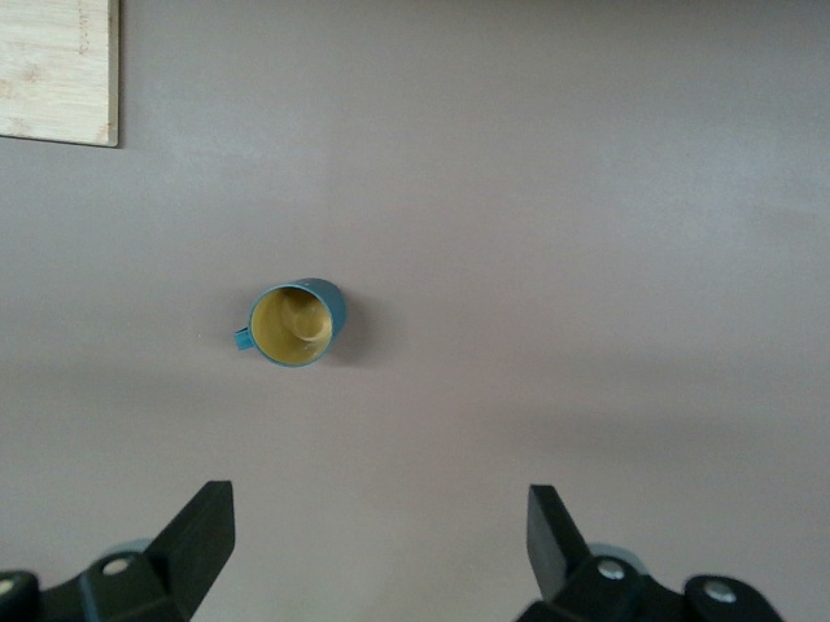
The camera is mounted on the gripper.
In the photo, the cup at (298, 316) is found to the left of the gripper.
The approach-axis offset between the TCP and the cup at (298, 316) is 0.415 metres.
